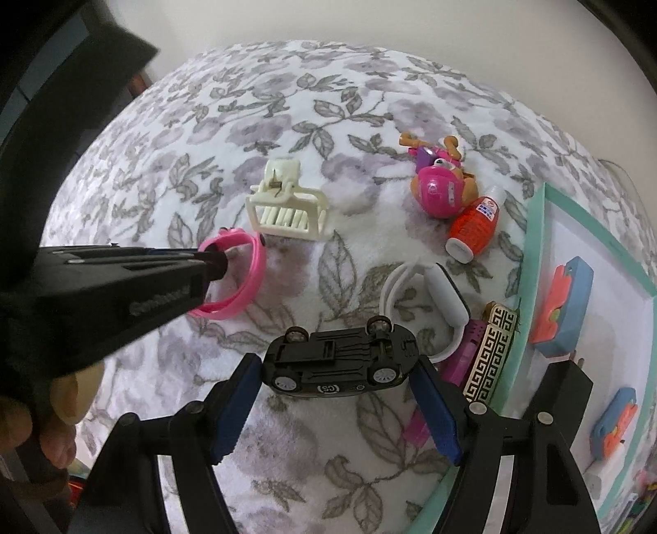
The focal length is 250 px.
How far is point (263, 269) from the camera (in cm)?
15.0
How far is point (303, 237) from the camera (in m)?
0.17
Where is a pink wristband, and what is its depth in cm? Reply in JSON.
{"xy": [226, 308], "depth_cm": 14.0}
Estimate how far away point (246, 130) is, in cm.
21.9
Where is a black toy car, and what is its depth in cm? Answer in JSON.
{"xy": [375, 356], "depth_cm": 10.8}
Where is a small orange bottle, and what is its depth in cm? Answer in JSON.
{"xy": [473, 229], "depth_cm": 14.2}
